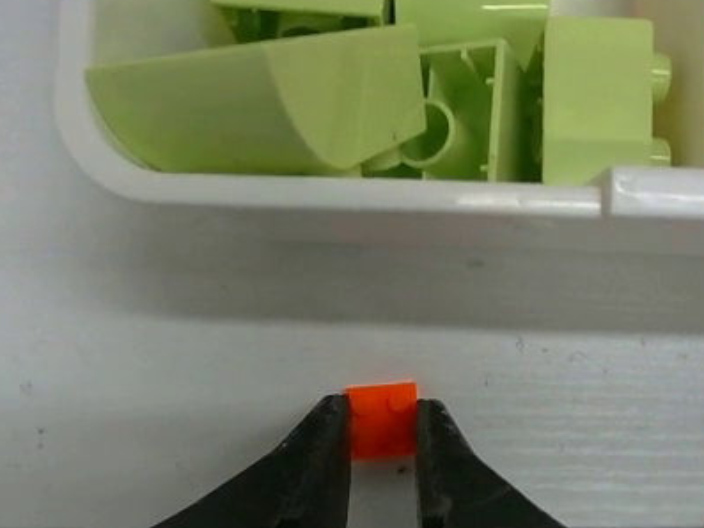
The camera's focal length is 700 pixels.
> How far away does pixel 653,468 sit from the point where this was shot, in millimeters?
approximately 144 mm
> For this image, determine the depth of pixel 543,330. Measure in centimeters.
approximately 15.1 cm
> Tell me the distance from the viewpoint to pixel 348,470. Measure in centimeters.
approximately 12.9 cm
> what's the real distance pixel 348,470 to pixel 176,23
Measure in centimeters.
approximately 8.6 cm
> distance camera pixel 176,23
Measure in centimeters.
approximately 12.9 cm
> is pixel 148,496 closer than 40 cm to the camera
yes
